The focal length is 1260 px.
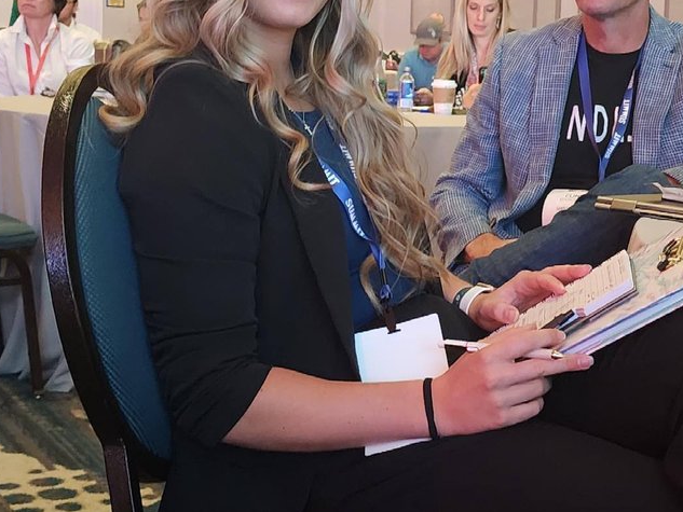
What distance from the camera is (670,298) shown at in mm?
1292

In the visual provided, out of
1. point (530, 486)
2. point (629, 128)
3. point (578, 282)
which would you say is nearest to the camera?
point (530, 486)

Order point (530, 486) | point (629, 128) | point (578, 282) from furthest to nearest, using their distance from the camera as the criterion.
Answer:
point (629, 128)
point (578, 282)
point (530, 486)

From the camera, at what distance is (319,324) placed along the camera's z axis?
4.64 feet

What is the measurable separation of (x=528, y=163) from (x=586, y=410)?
1.50 metres

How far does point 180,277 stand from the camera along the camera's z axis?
1.31 m

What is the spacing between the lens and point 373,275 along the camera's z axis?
1604mm

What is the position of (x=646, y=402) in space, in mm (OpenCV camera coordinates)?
(346, 167, 1417)

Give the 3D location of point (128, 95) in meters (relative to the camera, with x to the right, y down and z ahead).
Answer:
(-0.24, -0.18, 1.41)

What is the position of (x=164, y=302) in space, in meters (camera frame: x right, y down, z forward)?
(-0.18, 0.05, 1.33)

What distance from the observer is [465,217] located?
295cm

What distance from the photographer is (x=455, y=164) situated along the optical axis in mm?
3106

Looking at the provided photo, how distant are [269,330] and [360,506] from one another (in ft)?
0.70

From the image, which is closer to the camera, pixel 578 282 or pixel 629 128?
pixel 578 282

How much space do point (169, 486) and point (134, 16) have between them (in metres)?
14.0

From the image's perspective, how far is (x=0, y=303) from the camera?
4296 millimetres

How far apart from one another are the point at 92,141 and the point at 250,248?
0.21 meters

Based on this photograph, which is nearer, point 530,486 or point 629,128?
point 530,486

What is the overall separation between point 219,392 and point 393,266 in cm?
41

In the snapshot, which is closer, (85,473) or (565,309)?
(565,309)

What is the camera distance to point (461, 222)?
2937 millimetres

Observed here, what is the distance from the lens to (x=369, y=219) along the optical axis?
160cm

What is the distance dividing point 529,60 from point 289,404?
1859mm
